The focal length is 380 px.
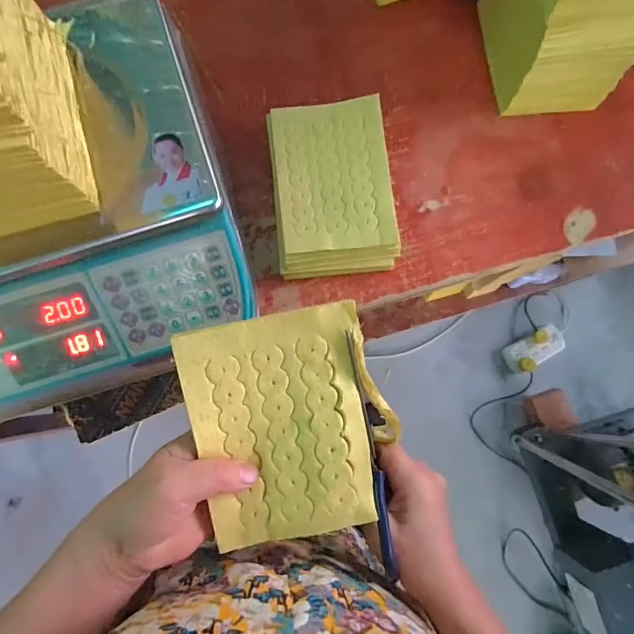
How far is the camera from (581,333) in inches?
51.40

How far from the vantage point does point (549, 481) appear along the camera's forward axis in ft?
3.22

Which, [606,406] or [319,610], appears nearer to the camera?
[319,610]

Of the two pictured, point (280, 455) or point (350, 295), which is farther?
point (350, 295)

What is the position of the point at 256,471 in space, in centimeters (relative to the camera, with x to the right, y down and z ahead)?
(-4.3, 10.9, 26.8)

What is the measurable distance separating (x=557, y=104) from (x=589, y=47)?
0.188ft

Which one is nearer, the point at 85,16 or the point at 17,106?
the point at 17,106

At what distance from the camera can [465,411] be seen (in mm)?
1226

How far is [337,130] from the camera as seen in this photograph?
395 millimetres

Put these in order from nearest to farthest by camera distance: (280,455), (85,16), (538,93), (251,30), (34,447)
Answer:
(280,455)
(85,16)
(538,93)
(251,30)
(34,447)

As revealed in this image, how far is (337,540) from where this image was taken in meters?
0.38

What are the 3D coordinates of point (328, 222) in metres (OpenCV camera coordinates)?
(0.012, -0.095, 0.380)

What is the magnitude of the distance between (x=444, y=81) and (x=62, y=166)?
409 millimetres

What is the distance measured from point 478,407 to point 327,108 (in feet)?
3.62

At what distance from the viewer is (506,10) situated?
404 mm

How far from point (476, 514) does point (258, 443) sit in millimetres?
1173

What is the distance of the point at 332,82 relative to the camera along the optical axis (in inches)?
17.70

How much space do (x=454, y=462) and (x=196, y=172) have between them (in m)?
1.19

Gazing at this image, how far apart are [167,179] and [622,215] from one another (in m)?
0.48

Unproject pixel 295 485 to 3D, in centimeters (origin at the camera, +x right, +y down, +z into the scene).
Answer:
(-1.5, 11.9, 26.6)

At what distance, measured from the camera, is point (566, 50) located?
37.3 cm

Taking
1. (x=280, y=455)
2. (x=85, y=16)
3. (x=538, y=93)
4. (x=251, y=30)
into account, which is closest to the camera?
(x=280, y=455)

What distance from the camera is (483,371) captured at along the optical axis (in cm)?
123.7
